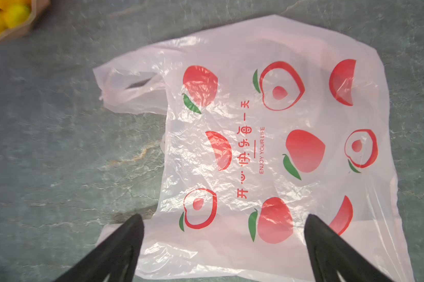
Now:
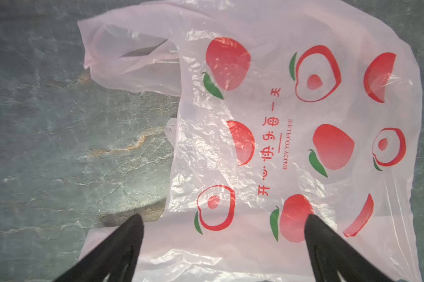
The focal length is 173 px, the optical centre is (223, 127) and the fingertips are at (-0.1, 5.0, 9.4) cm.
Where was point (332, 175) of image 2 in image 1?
[305, 178]
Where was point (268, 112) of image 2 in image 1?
[241, 122]
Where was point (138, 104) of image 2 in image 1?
[141, 124]
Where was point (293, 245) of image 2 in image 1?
[270, 246]
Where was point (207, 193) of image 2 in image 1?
[192, 196]
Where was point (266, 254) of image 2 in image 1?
[239, 252]
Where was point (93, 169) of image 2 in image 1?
[109, 176]
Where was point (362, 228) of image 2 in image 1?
[343, 232]
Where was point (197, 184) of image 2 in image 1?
[183, 187]
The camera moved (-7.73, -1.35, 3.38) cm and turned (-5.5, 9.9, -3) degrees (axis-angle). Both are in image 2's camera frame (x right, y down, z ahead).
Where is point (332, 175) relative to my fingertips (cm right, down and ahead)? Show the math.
In image 1: (305, 178)
Lens distortion: small
Without the rotation = (305, 178) rotated by (5.5, -9.9, 3) degrees = (267, 161)
Shift in x = 267 - 332 = -65 px
Pixels from centre = 267 - 223 = 44 px
Depth = (focal length · move right - pixels from centre · move ahead) / shift = (173 · (-7.73) - 44 · 3.38) / (-65) = (-1337.29 - 148.72) / (-65) = -1486.01 / (-65) = 22.9 cm
Right of the camera ≈ 14.5 cm
Down from the camera ≈ 6.1 cm
From the fingertips = (right, down, depth) - fingertips = (14.5, 6.1, 22.9) - (-0.1, 5.0, 9.4) = (14.6, 1.1, 13.5) cm
Between the fingers? no
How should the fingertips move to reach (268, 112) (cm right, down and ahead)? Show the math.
In image 1: (241, 122)
Lens distortion: small
Without the rotation = (241, 122) rotated by (5.5, -9.9, 3) degrees = (212, 105)
Shift in x = 212 - 268 = -56 px
Pixels from centre = 212 - 223 = -11 px
Depth = (focal length · move right - pixels from centre · move ahead) / shift = (173 · (-7.73) - (-11) · 3.38) / (-56) = (-1337.29 - (-37.18)) / (-56) = -1300.11 / (-56) = 23.2 cm
Right of the camera ≈ 6.1 cm
Down from the camera ≈ -1.8 cm
From the fingertips = (right, down, depth) - fingertips = (6.1, -1.8, 23.2) - (-0.1, 5.0, 9.4) = (6.2, -6.8, 13.8) cm
Between the fingers? no
